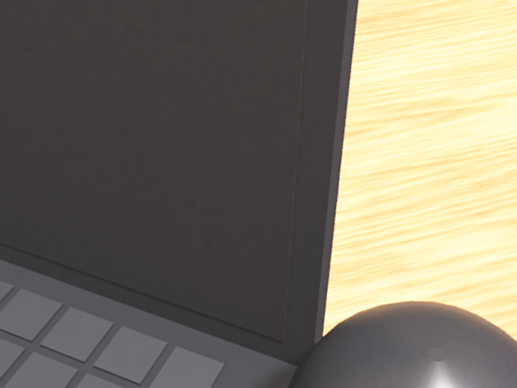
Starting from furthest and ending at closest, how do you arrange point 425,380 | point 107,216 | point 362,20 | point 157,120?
1. point 362,20
2. point 107,216
3. point 157,120
4. point 425,380

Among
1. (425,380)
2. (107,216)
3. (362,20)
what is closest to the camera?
(425,380)

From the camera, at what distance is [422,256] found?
0.277 metres

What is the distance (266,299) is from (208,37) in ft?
0.251

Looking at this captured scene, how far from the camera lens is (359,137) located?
0.331 meters

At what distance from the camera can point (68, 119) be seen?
0.705 feet

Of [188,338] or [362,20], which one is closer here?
[188,338]

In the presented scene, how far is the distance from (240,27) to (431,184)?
6.00 inches

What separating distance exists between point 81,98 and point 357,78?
18.4 cm

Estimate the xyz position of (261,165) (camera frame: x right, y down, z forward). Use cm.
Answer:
(0.1, -0.7, 19.5)

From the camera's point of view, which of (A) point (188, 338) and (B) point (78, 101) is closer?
(B) point (78, 101)

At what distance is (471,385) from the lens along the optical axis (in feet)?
0.520

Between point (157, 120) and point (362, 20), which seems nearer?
point (157, 120)

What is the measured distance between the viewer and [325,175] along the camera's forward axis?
7.42 inches

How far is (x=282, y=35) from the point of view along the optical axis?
17.3 cm

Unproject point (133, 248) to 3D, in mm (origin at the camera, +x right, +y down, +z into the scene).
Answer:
(-37, 16, 231)

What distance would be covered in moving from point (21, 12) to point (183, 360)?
0.107 m

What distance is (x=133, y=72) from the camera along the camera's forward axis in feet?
0.645

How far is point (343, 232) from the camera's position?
0.943 feet

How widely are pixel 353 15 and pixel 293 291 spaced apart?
0.259ft

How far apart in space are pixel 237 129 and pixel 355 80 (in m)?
0.183

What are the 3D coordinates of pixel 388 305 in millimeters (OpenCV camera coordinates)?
(31, 26, 184)

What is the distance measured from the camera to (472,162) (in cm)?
31.7
